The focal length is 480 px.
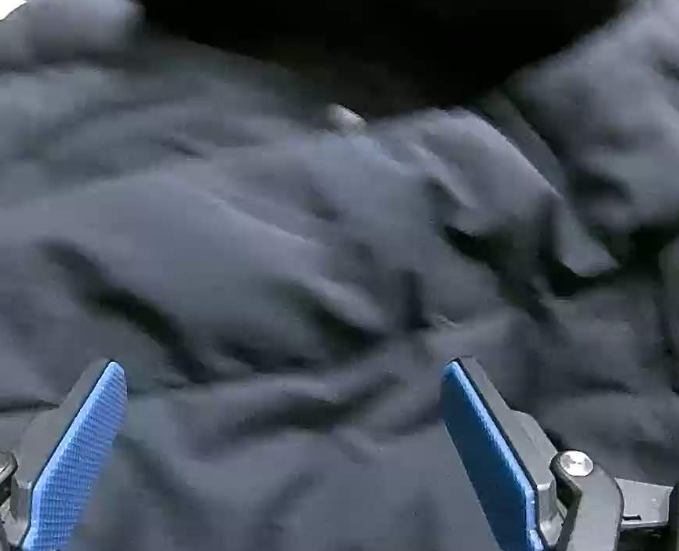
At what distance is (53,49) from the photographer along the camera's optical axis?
0.578 feet

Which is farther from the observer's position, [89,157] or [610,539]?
[89,157]

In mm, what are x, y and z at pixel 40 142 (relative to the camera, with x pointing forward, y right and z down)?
(166, -123, -54)

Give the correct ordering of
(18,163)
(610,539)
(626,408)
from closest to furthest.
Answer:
(610,539)
(626,408)
(18,163)

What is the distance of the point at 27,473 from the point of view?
6.3cm

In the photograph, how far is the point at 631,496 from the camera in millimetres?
69

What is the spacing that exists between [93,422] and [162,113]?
13.3 centimetres

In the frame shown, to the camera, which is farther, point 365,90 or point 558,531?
point 365,90

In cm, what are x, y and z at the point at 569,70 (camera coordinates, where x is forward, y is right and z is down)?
(16.6, 9.5, -7.9)

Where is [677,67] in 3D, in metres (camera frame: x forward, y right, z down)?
(0.146, 0.141, -0.079)

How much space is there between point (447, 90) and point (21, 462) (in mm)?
193

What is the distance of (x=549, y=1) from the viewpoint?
16.4 centimetres

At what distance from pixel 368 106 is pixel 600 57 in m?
0.102

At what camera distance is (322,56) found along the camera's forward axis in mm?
187

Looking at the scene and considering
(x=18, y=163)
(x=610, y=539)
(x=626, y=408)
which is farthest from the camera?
(x=18, y=163)

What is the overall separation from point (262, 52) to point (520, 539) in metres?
0.192

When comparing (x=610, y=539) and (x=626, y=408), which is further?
(x=626, y=408)

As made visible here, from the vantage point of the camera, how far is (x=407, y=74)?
18.8cm

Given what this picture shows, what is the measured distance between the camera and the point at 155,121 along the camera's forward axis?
0.173 meters

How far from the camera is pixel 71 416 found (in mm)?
80

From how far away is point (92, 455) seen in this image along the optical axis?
8.5 centimetres

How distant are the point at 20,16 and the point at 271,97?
0.459 ft

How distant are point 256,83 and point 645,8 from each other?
0.182 meters
